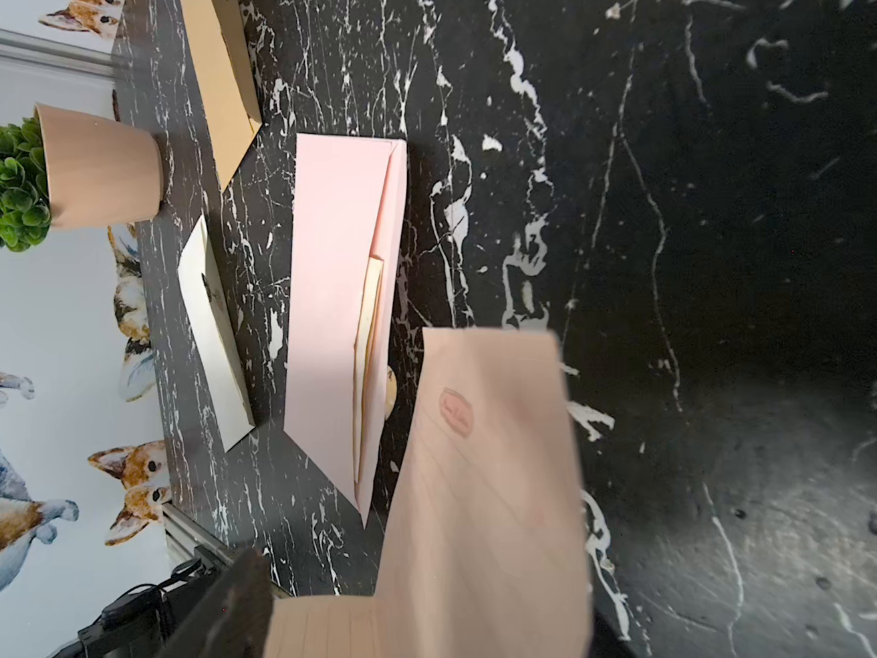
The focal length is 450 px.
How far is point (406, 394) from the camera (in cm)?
25.6
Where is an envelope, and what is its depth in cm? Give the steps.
Position in the image: (349, 172)
Endpoints: (332, 482), (353, 138)
Size in pixels = sqrt((353 - 332)^2 + (482 - 138)^2) = 345 px
Real size: about 22.1 cm
Depth = focal length * real size / size in pixels = 450 * 22.1 / 345 = 28.8 cm
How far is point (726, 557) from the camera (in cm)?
14.3
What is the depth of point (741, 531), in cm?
13.9
